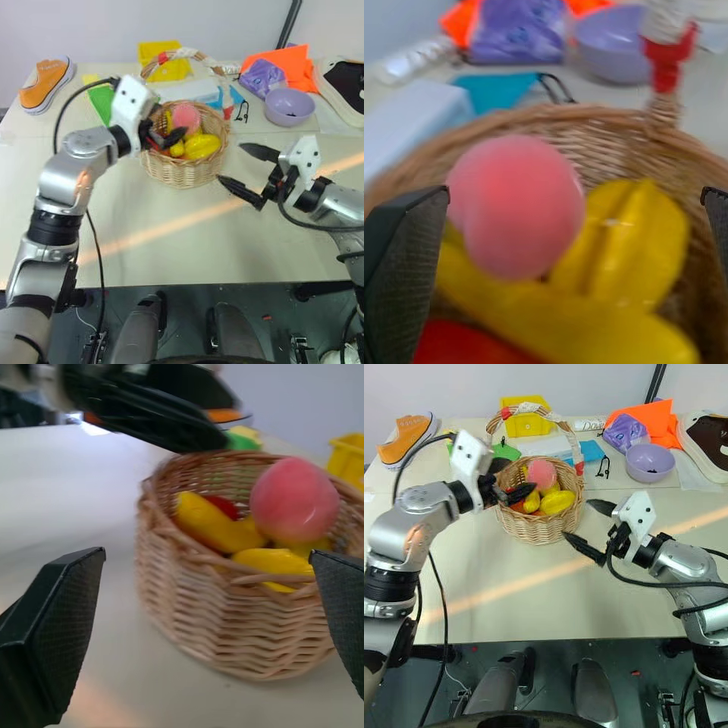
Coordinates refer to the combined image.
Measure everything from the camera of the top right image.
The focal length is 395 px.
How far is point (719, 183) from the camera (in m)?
0.199
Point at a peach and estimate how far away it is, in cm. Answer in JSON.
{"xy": [513, 206], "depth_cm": 17.1}
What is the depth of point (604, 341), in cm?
14.4
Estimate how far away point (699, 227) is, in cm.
21.5
